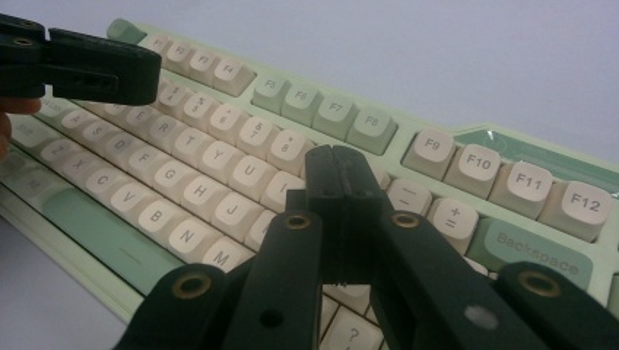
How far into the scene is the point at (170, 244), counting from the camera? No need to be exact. 13 centimetres.
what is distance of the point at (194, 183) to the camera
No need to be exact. 14 centimetres.
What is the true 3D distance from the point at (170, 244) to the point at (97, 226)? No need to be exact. 4 centimetres.
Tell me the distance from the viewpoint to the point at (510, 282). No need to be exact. 6 centimetres.
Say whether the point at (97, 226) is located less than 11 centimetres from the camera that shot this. No.
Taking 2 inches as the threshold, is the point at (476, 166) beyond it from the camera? Yes.
